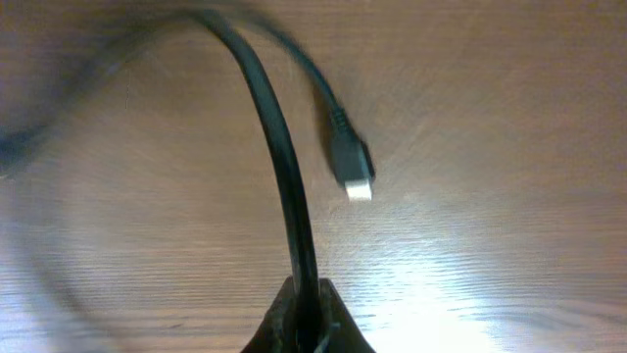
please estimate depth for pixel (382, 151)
Approximately 7.4 inches.
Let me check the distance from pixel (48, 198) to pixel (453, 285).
Approximately 9.8 inches.
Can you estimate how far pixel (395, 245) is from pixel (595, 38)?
Approximately 6.7 inches.
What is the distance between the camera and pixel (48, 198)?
Approximately 7.0 inches.
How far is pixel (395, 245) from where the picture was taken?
Approximately 7.8 inches.
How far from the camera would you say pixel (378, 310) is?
Approximately 8.0 inches.
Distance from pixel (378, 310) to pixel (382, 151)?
Approximately 4.0 inches.
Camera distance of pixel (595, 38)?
Approximately 7.4 inches.
